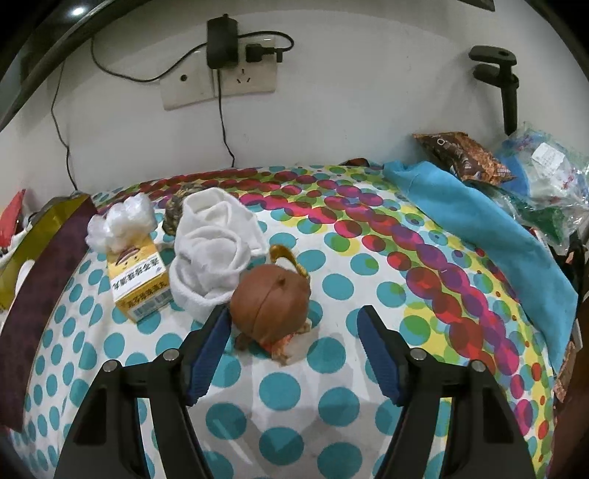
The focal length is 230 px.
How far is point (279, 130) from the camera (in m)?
0.282
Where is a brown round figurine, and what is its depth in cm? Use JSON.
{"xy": [270, 303], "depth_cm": 9.7}
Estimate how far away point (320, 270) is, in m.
0.172
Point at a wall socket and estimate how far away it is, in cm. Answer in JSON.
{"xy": [257, 79], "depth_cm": 22.3}
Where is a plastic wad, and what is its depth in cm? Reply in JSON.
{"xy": [122, 223], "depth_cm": 13.7}
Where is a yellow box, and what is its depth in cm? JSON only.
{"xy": [137, 282], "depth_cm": 13.3}
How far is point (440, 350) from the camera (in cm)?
11.9
